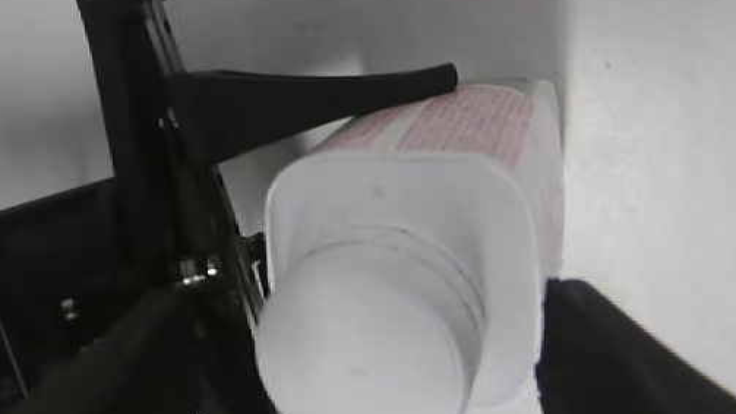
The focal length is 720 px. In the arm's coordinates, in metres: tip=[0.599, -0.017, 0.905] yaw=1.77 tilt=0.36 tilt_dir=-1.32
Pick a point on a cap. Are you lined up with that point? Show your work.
Cap: at (368, 366)
Going straight down, the gripper lands at: (370, 335)
Gap right in the picture ~ 0.002 m
Gap up in the picture ~ 0.000 m
Picture right, in the arm's axes = (cos(yaw), sin(yaw)) = (cos(1.77), sin(1.77)) = (-0.198, 0.980)
Picture up, in the arm's axes = (-sin(yaw), cos(yaw)) = (-0.980, -0.198)
Move = gap right * picture right + gap up * picture up = 0.002 * (-0.198, 0.980) + 0.000 * (-0.980, -0.198) = (0.000, 0.002) m
New position = tip + move = (0.599, -0.017) + (0.000, 0.002) = (0.599, -0.015) m
Length of the move = sqrt(0.000**2 + 0.002**2) = 0.002 m
Lined up (within 0.02 m)? 0.002 < 0.02, so yes
